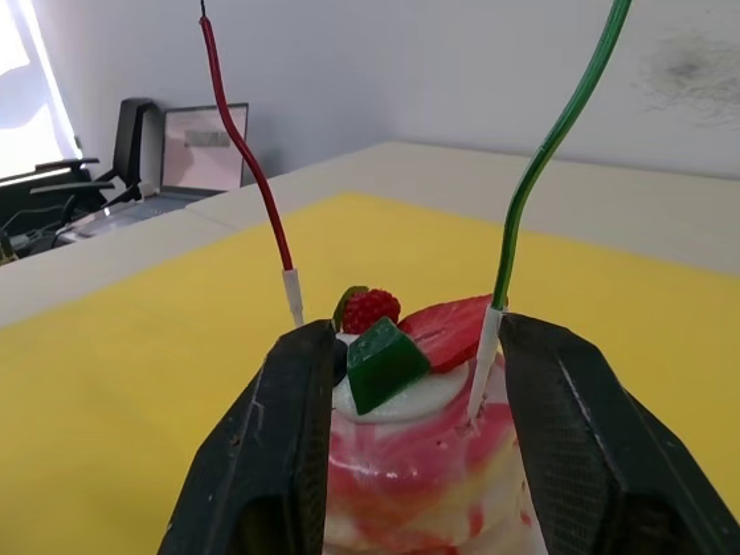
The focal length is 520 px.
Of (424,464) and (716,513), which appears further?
(424,464)

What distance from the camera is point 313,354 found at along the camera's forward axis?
79 millimetres

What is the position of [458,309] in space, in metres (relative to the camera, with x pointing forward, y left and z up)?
(0.159, -0.027, -0.010)

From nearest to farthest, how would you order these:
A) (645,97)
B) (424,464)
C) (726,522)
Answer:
(726,522)
(424,464)
(645,97)

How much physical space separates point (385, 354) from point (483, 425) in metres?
0.03

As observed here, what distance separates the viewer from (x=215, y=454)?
0.06 m

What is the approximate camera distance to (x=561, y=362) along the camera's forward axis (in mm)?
74

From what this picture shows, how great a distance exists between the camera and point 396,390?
13.9cm

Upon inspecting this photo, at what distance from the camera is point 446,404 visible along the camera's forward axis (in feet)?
0.45

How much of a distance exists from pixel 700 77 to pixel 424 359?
578 millimetres

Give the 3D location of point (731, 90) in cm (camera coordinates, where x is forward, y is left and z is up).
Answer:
(53.1, -37.7, 19.5)

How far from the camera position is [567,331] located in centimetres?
8.6

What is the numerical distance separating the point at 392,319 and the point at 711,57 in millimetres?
565

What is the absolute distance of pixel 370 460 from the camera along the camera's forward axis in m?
0.13

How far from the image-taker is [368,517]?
0.429ft

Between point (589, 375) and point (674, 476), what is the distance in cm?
1.6

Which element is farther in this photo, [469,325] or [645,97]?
[645,97]

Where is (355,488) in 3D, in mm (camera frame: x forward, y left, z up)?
(129, 4, -53)

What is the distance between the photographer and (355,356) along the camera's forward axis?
13.8 centimetres

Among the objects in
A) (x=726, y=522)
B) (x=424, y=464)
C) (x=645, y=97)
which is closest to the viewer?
(x=726, y=522)

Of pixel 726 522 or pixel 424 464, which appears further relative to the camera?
pixel 424 464
